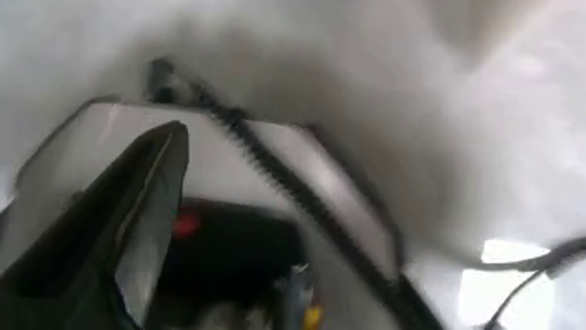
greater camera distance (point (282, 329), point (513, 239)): Point (513, 239).
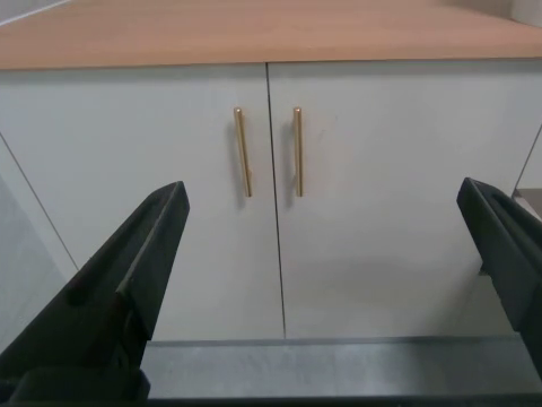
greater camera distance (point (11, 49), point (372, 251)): Point (372, 251).
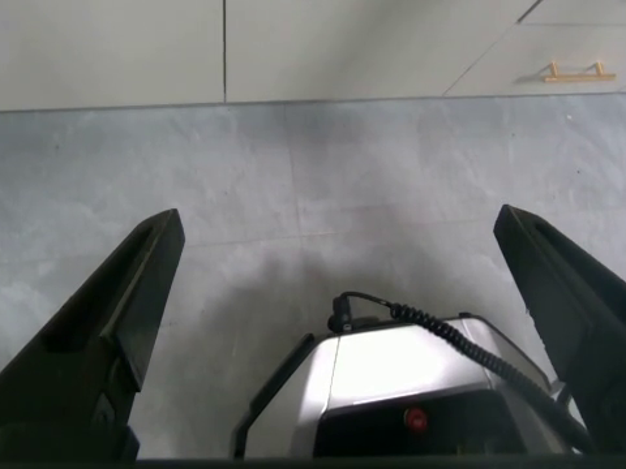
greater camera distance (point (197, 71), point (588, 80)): Point (588, 80).
